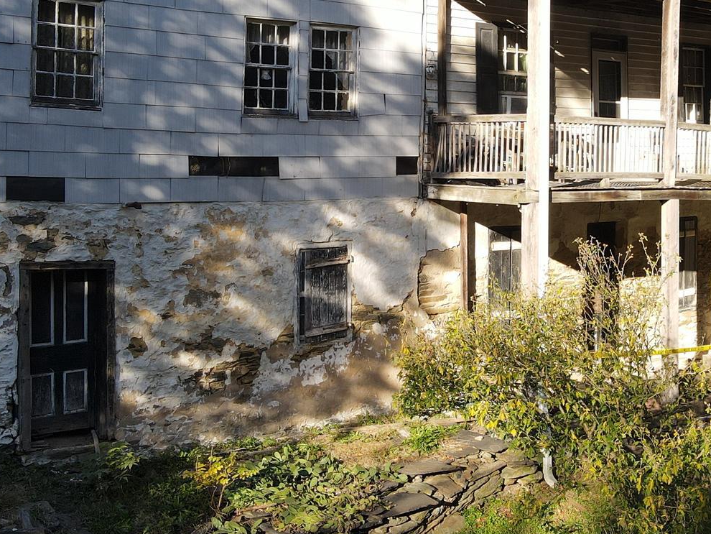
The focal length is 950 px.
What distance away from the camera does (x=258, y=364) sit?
13.5 m

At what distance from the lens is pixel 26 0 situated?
11477mm

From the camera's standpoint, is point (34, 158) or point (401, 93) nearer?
point (34, 158)

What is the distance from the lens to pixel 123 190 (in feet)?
40.3

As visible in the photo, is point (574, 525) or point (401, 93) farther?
point (401, 93)

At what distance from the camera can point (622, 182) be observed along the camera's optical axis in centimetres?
1384

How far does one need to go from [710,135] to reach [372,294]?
6.15m

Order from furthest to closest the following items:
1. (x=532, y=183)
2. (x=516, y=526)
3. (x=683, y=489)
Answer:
(x=532, y=183), (x=516, y=526), (x=683, y=489)

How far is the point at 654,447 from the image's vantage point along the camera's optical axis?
388 inches

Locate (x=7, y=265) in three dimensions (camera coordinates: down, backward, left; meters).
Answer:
(-0.05, -11.61, 3.99)

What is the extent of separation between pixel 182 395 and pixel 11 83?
4436mm

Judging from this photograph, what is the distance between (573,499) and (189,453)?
4.76 meters

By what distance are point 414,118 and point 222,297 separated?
412cm

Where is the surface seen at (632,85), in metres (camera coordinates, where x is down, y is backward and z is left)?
(-3.40, -17.22, -5.22)

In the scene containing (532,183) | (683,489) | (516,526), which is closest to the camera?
(683,489)

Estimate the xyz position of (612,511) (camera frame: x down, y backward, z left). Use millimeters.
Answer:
(2451, -9578, -2600)

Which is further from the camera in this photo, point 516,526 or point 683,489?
point 516,526

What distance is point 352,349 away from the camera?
1444 cm

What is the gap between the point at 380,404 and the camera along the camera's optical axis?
14.8 meters

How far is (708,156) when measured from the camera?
587 inches

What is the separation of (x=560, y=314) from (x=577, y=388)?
0.83 m

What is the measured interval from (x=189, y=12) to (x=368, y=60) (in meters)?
2.85

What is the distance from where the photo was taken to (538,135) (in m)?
12.9
